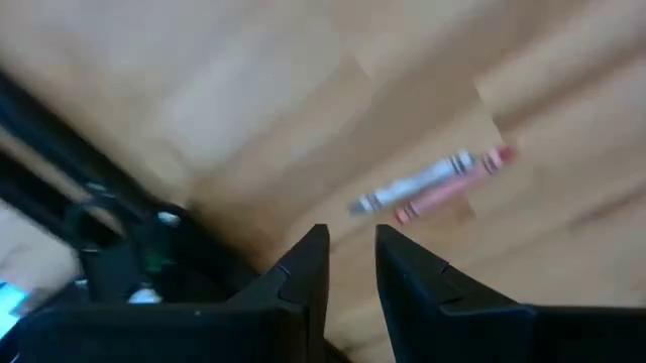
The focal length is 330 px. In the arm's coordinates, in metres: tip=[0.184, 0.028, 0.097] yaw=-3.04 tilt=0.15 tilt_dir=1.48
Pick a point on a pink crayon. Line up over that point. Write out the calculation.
Pink crayon: pixel (499, 156)
Spot straight below the gripper: (346, 130)
Gap right in the picture: about 0.101 m
Gap up in the picture: about -0.018 m
Picture right, in the arm's axes = (cos(yaw), sin(yaw)) = (cos(-3.04), sin(-3.04)) = (-0.995, -0.101)
Picture up, in the arm's axes = (-sin(yaw), cos(yaw)) = (0.101, -0.995)
Move = gap right * picture right + gap up * picture up = 0.101 * (-0.995, -0.101) + (-0.018) * (0.101, -0.995) = (-0.102, 0.008) m
New position = tip + move = (0.184, 0.028) + (-0.102, 0.008) = (0.082, 0.036) m
Distance to move = sqrt((-0.102)^2 + 0.008^2) = 0.102 m
Lined up before the move (within 0.02 m)? 0.102 >= 0.02, so no
